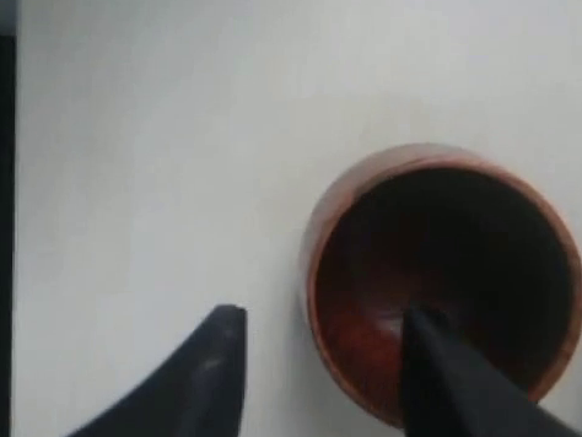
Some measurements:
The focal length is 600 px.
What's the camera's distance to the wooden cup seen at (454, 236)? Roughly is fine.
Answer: About 21 centimetres
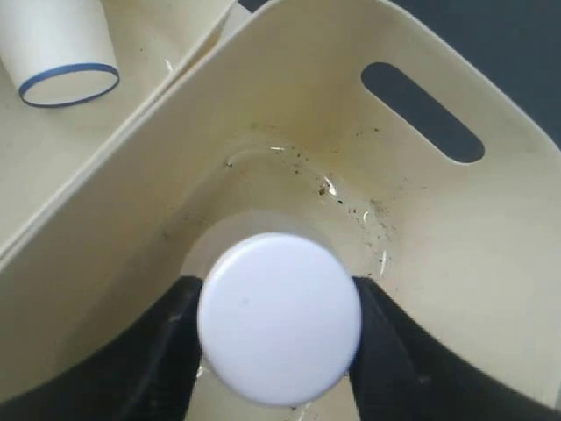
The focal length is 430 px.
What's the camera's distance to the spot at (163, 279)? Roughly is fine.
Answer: About 26 centimetres
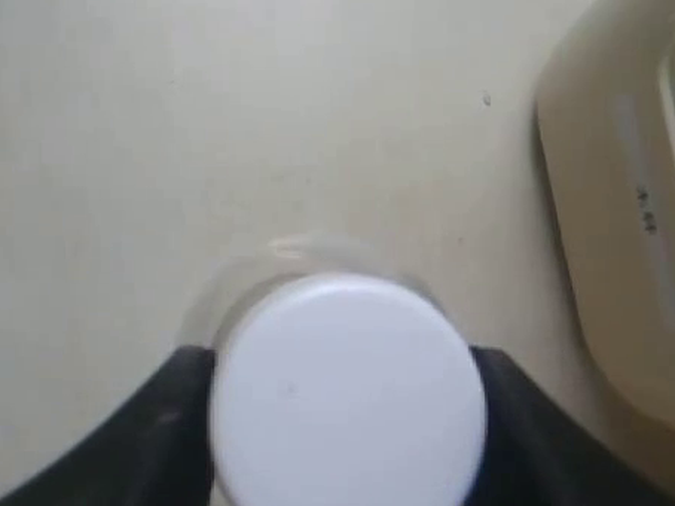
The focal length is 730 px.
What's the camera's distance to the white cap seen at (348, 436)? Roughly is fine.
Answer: About 9 centimetres
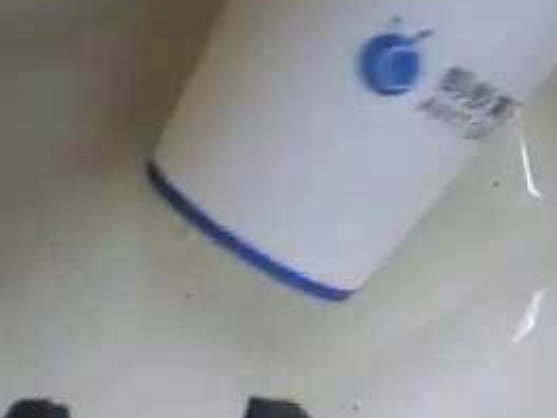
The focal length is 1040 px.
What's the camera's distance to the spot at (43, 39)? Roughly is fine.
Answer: About 23 centimetres
